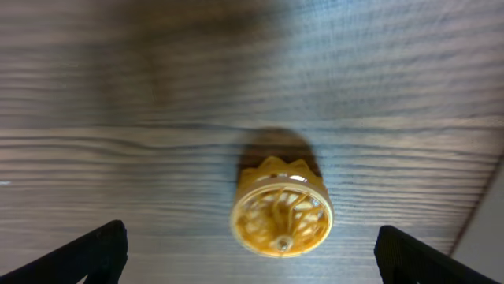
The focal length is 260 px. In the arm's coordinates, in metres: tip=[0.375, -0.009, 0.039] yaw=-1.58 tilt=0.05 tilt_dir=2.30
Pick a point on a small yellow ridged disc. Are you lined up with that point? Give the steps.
Small yellow ridged disc: pixel (282, 214)
Spot straight below the gripper: (253, 188)
Error right in the picture ≈ 0.014 m
Error up in the picture ≈ -0.013 m
Picture right, in the arm's axes = (cos(yaw), sin(yaw)) = (cos(-1.58), sin(-1.58)) = (-0.009, -1.000)
Picture up, in the arm's axes = (-sin(yaw), cos(yaw)) = (1.000, -0.009)
Move = error right * picture right + error up * picture up = 0.014 * (-0.009, -1.000) + (-0.013) * (1.000, -0.009) = (-0.013, -0.014) m
Target = tip + move = (0.375, -0.009) + (-0.013, -0.014) = (0.362, -0.023) m
Length of the move = sqrt((-0.013)^2 + (-0.014)^2) = 0.019 m
Lined up (within 0.02 m)? 0.019 < 0.02, so yes
